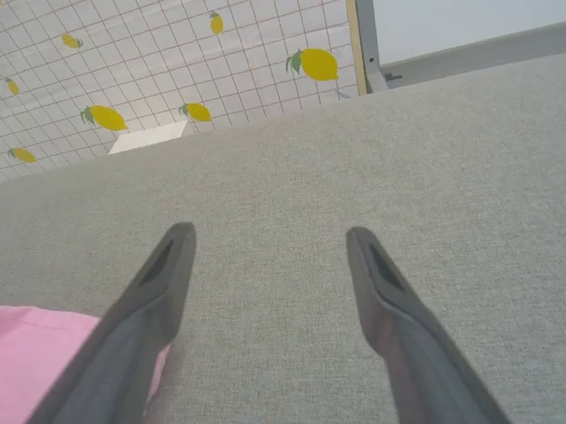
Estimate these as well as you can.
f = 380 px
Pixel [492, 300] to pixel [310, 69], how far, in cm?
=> 71.9
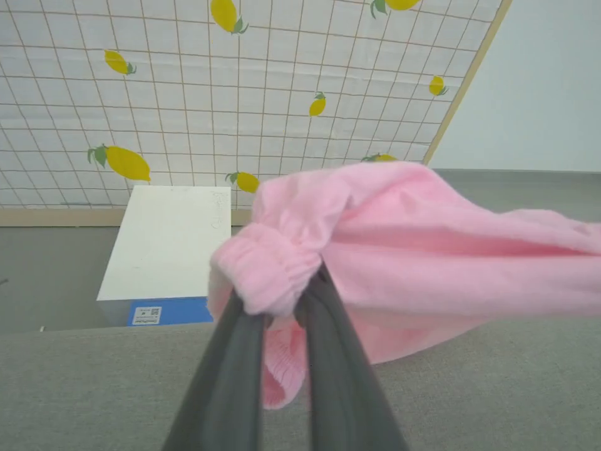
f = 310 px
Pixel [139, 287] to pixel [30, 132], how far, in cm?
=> 34.5
